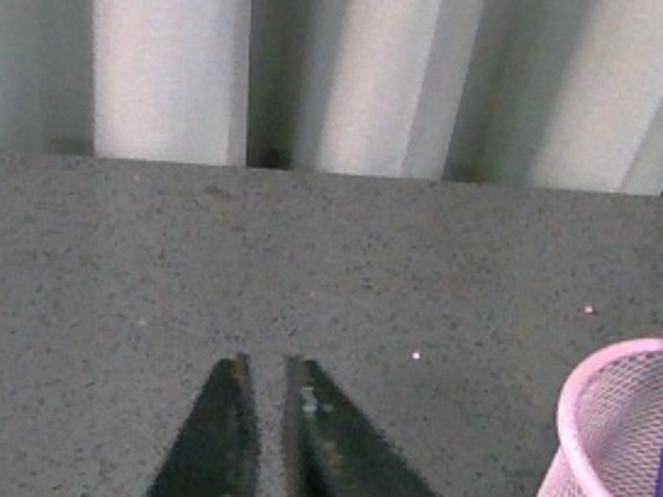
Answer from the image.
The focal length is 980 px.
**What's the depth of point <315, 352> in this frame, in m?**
Somewhere near 0.440 metres.

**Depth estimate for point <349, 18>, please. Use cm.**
About 50.9 centimetres from the camera.

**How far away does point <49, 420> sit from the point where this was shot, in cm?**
38.2 centimetres.

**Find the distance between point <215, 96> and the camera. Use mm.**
Point <215, 96> sits about 516 millimetres away.

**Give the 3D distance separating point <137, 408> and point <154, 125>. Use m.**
~0.189 metres

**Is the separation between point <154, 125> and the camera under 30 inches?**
yes

